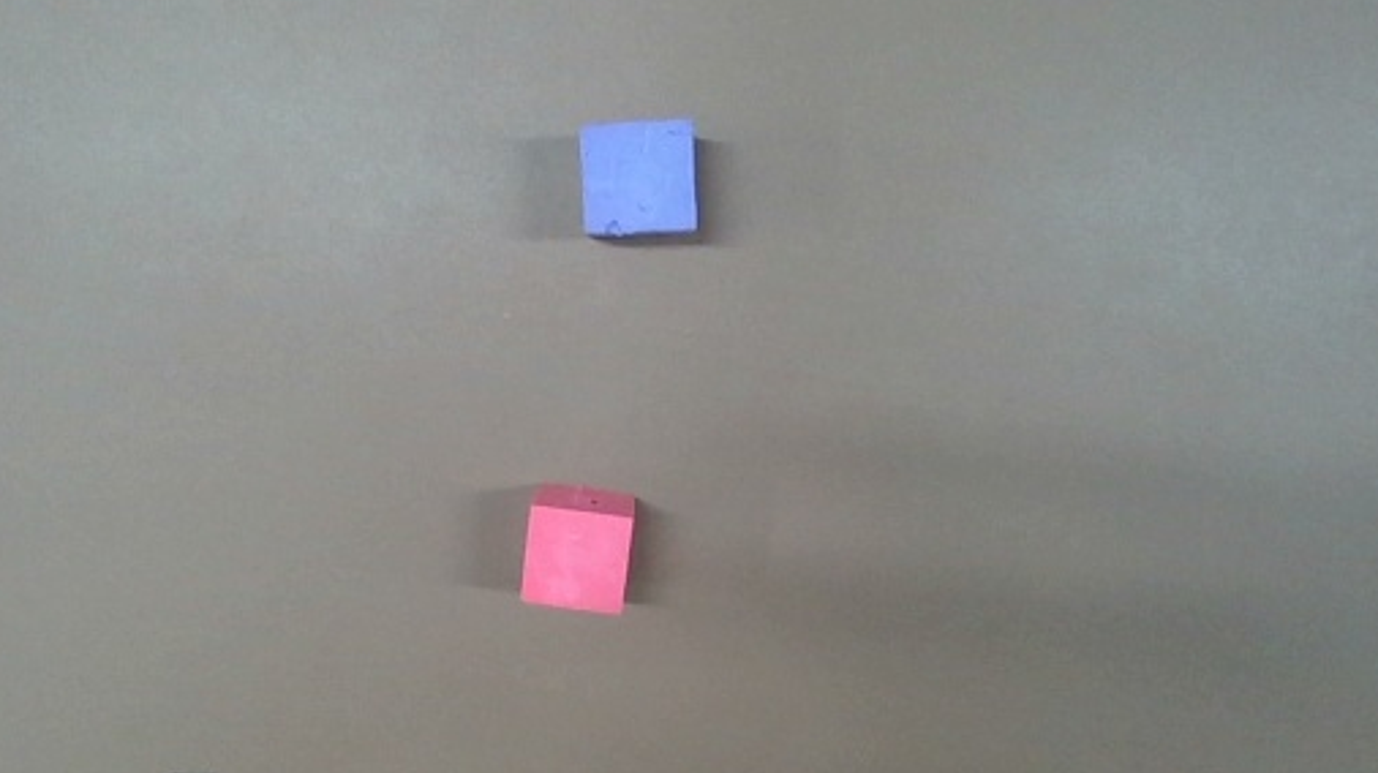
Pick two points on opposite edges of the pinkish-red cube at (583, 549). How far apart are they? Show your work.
True size: about 6.3 cm
Edges: (523, 543), (631, 555)
Apparent size = sqrt((631 - 523)^2 + (555 - 543)^2) = 109 px
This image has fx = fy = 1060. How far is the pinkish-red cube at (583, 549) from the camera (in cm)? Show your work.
Distance = focal length * true size / apparent size = 1060 * 6.3 / 109 = 61.3 cm
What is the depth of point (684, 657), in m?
0.680
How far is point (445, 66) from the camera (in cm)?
62.7
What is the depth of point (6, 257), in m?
0.655
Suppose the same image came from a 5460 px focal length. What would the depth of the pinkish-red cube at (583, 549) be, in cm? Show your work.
Distance = focal length * true size / apparent size = 5460 * 6.3 / 109 = 315.6 cm
